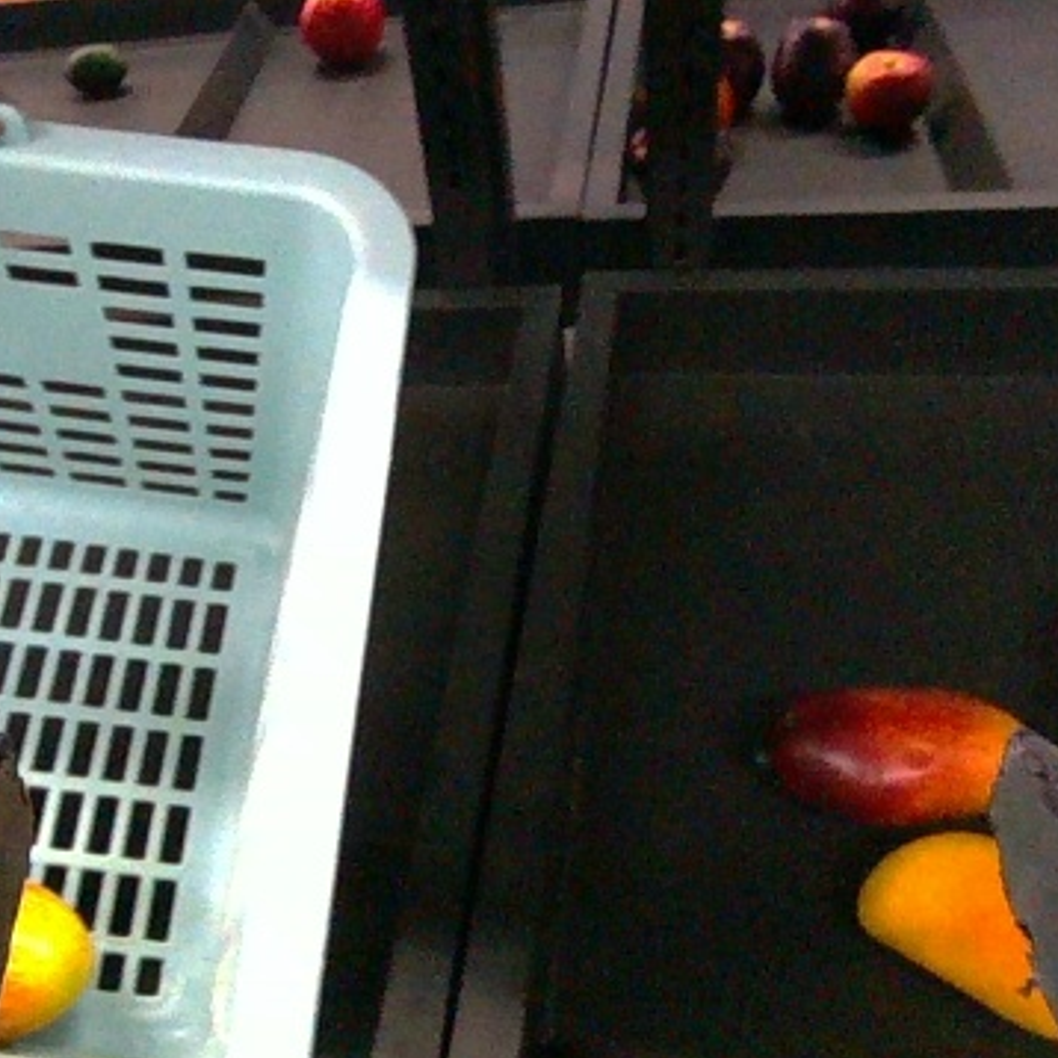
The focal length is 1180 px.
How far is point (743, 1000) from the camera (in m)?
0.489
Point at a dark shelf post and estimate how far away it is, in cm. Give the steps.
Position in the image: (459, 190)
Edges: (407, 33), (492, 24)
Span in pixels = sqrt((492 - 407)^2 + (33 - 24)^2) = 85 px
Physical span: about 5.5 cm
Depth = focal length * physical span / span in pixels = 1180 * 5.5 / 85 = 76.4 cm
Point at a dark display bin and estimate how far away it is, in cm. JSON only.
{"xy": [675, 899], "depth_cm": 52.2}
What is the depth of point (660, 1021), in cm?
48.6
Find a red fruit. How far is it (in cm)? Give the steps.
Position in the image: (879, 755)
Edges: (895, 690), (895, 823)
Span in pixels = 823 - 690 = 133 px
Physical span: about 6.1 cm
Depth = focal length * physical span / span in pixels = 1180 * 6.1 / 133 = 54.1 cm
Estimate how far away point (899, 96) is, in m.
0.957
